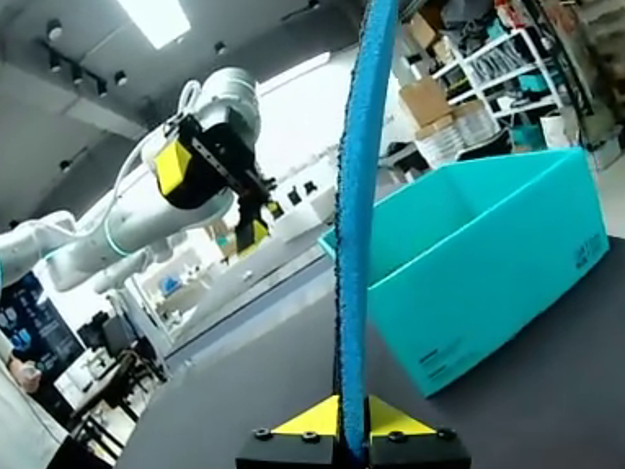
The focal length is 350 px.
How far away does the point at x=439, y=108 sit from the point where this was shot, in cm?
About 242.1 centimetres.
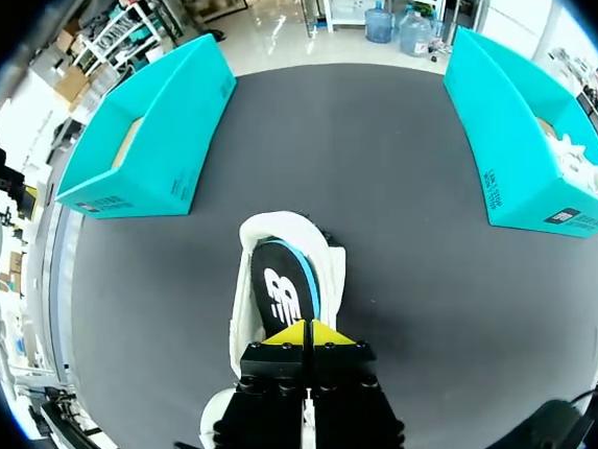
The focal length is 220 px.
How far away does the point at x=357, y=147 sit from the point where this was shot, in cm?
About 27.5 centimetres.
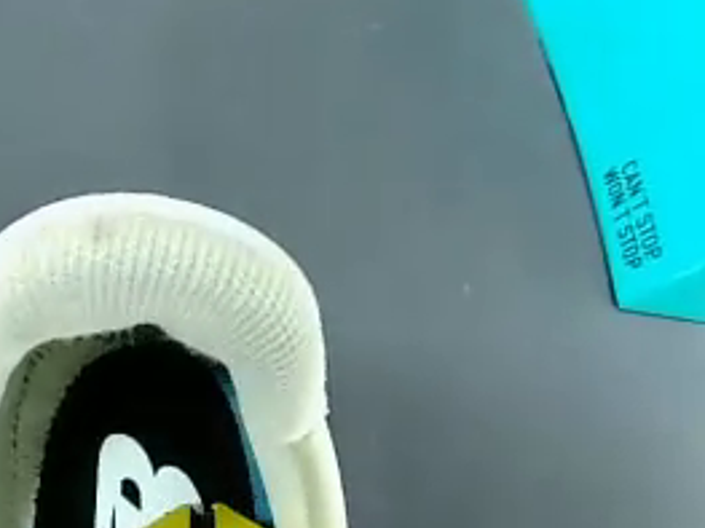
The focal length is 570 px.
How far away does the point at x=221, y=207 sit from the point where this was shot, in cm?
About 18.8 centimetres.
